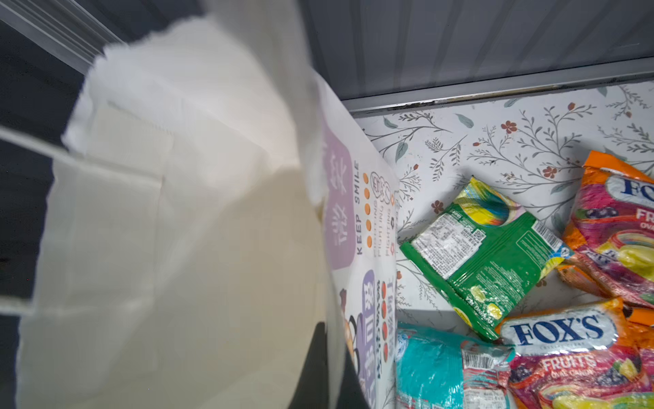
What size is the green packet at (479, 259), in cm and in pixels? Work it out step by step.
True size ≈ 13.4 cm
Edges: (444, 297), (526, 211)
Size in the image = √((526 − 444)² + (297 − 211)²) = 119 px
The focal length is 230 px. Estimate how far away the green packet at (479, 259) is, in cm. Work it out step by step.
Distance from the camera = focal length × true size ÷ size in the image = 230 × 13.4 ÷ 119 = 25.9 cm
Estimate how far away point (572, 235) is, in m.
0.268
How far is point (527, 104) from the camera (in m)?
0.324
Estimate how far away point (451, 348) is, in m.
0.259
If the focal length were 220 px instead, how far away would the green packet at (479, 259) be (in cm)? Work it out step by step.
Distance from the camera = focal length × true size ÷ size in the image = 220 × 13.4 ÷ 119 = 24.8 cm
